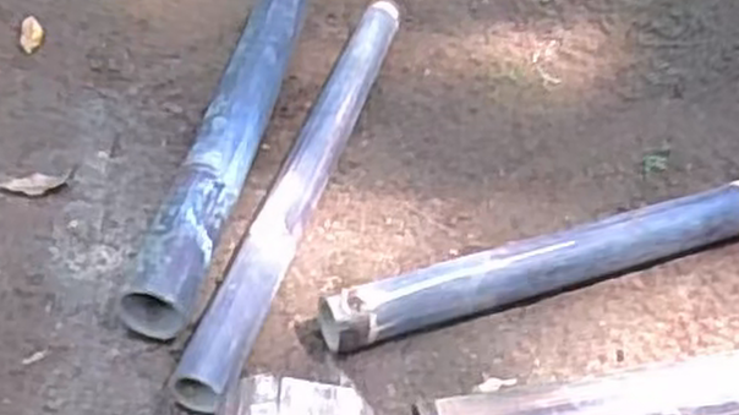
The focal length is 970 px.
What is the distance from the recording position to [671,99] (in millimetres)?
1297

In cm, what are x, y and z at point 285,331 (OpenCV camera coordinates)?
(-8.5, 12.5, 97.5)

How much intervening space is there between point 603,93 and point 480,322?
435 mm

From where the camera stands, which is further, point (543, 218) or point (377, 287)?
point (543, 218)

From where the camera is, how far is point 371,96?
124.4 cm

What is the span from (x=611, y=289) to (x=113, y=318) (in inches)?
20.63

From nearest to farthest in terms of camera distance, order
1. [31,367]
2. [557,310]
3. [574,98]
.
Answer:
[31,367] → [557,310] → [574,98]

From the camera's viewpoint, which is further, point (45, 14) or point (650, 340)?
point (45, 14)

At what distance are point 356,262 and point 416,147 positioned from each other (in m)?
0.208

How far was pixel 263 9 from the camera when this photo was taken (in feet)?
4.035

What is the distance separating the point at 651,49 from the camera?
1353 millimetres

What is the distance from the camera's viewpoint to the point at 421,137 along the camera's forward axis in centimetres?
120.2

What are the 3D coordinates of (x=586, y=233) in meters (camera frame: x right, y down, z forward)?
(0.226, 0.027, 1.008)

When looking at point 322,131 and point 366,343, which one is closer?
point 366,343

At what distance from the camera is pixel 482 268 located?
96.8 cm

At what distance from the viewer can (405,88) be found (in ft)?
4.141

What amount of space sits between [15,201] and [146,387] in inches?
11.35

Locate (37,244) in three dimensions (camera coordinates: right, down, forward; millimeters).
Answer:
(-350, 39, 1013)

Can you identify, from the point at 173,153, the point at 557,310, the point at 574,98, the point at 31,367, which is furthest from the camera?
the point at 574,98

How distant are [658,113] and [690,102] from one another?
5.8 centimetres

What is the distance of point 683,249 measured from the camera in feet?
3.449

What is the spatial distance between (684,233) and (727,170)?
0.655 feet

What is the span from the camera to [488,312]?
0.991 meters
